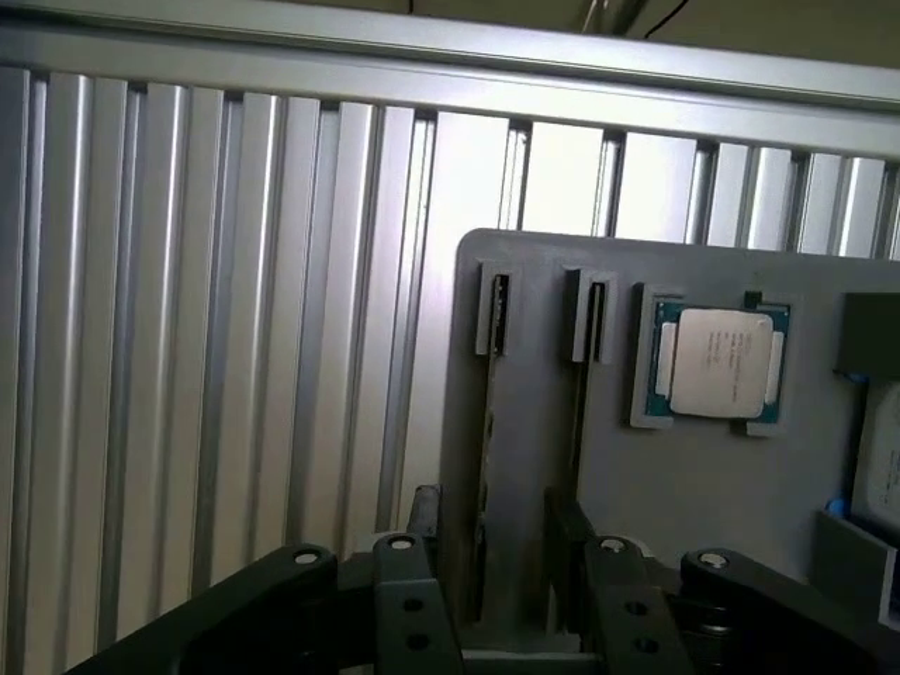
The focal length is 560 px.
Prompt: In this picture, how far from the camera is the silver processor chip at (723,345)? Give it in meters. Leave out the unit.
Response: 0.216

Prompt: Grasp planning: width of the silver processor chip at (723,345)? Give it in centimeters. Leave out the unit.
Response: 3.8

